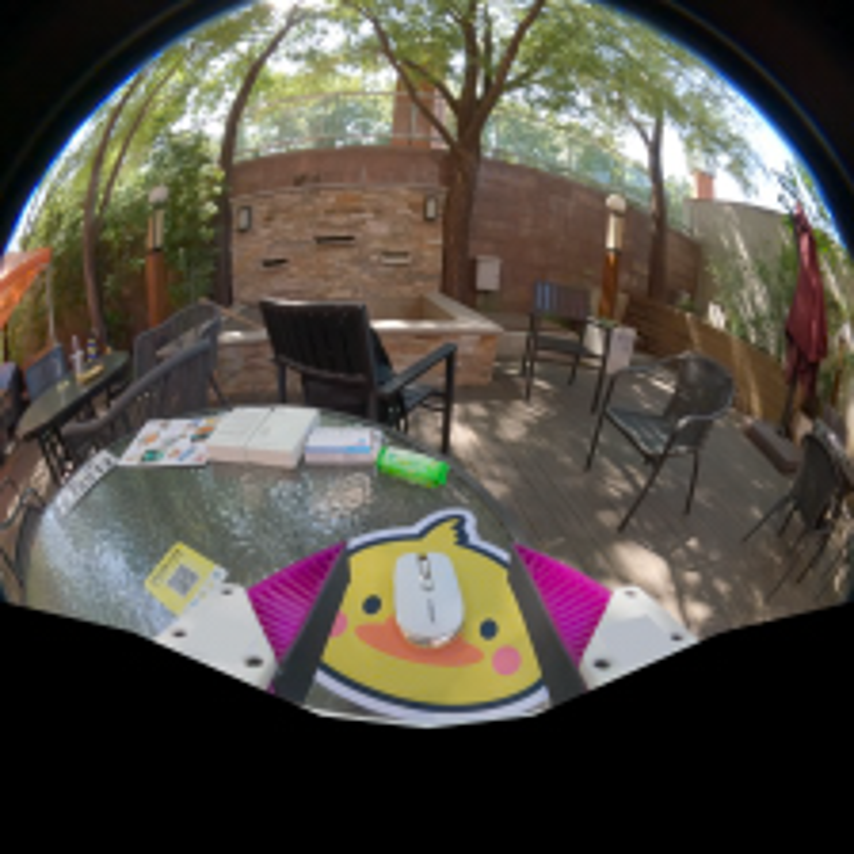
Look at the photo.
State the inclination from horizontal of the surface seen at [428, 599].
around 6 deg
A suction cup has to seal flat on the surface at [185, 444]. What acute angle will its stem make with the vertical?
around 1 deg
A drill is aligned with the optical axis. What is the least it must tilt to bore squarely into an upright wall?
around 31 deg
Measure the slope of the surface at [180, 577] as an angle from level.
around 0 deg
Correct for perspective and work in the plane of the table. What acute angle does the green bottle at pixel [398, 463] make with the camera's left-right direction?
around 20 deg
